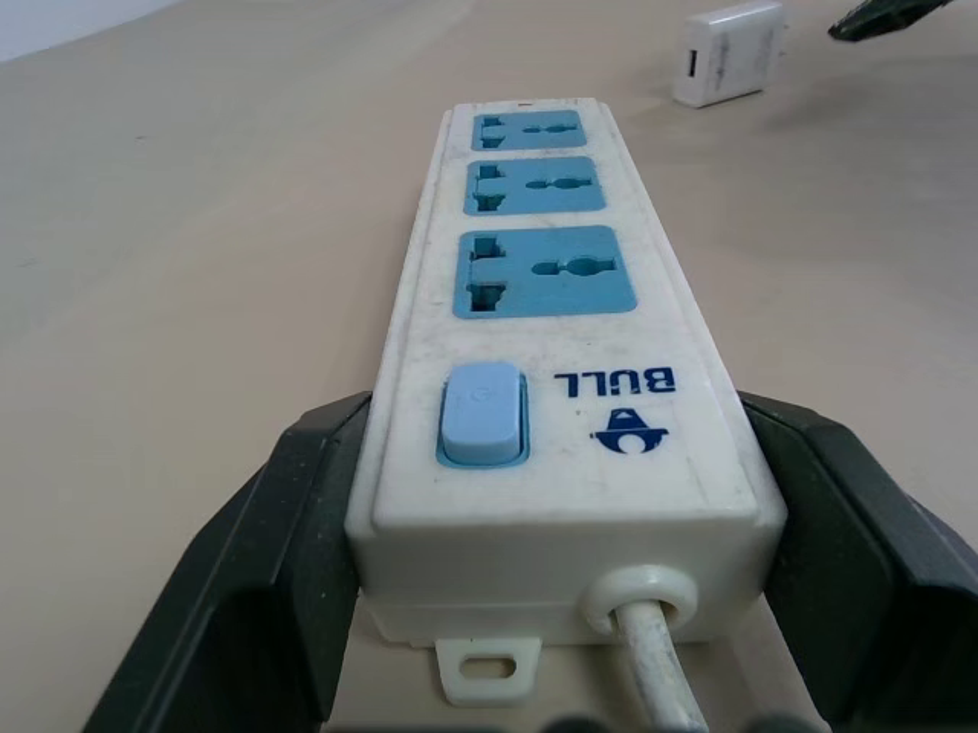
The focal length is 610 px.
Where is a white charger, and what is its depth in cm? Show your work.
Location: (731, 45)
Edges: (677, 66), (781, 41)
Apparent size = sqrt((781 - 677)**2 + (66 - 41)**2) = 107 px
Physical size ~ 4.9 cm
Distance = focal length * physical size / apparent size = 610 * 4.9 / 107 = 27.9 cm
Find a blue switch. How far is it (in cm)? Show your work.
Location: (483, 408)
Edges: (442, 414), (523, 414)
Apparent size = 523 - 442 = 81 px
Physical size ~ 1.1 cm
Distance = focal length * physical size / apparent size = 610 * 1.1 / 81 = 8.3 cm
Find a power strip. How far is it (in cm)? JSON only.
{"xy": [561, 469], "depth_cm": 7.9}
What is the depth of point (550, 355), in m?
0.098
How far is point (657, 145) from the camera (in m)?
0.247
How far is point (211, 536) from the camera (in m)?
0.064
